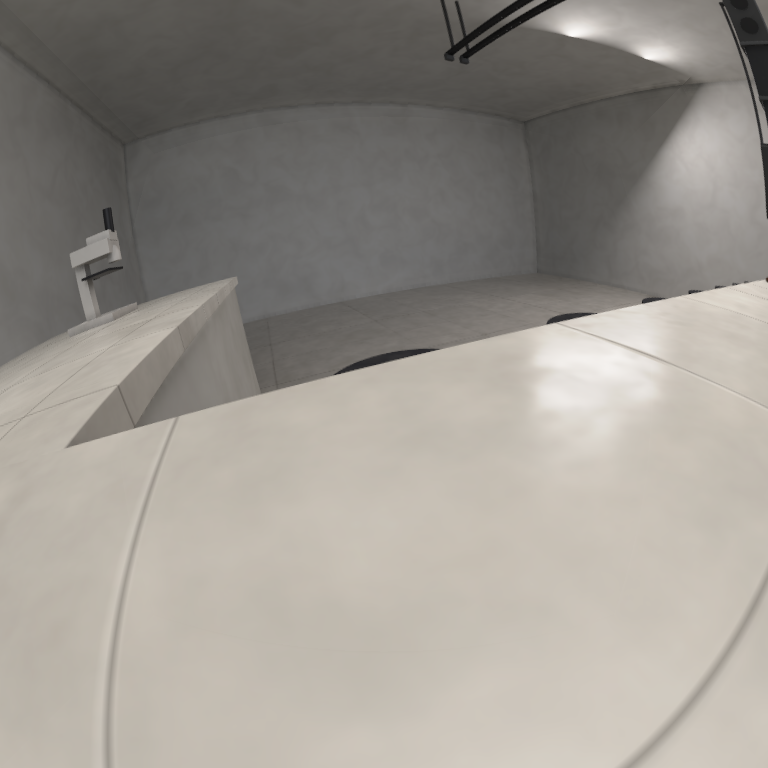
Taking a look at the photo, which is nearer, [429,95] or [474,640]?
[474,640]

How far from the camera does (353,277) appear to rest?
519.6 cm

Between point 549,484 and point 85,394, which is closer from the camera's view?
point 549,484

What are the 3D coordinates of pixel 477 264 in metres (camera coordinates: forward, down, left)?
(5.871, -2.208, -1.727)

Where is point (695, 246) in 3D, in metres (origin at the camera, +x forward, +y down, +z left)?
(3.040, -1.910, -4.328)

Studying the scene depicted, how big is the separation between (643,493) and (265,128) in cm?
566.2

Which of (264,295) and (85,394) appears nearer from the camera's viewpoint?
(85,394)

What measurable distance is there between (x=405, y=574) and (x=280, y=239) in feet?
17.21

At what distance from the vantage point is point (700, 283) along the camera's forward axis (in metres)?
3.15

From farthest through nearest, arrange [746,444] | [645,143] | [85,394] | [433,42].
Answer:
[645,143] → [433,42] → [85,394] → [746,444]

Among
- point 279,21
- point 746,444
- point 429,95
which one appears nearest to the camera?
point 746,444

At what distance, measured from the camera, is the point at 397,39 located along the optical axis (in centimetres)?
233.2

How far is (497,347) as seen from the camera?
0.742 ft

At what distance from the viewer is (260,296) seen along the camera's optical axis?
4.79 m

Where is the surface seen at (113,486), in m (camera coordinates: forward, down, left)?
(0.122, 0.049, 0.130)

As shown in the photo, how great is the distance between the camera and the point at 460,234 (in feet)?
18.18

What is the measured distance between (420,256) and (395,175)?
4.748 feet

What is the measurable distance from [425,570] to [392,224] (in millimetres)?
5652

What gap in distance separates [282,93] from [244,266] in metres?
2.64

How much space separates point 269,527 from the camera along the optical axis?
10.1 cm

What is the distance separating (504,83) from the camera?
11.192ft

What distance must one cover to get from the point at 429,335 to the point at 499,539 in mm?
3033

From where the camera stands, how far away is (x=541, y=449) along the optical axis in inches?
4.74
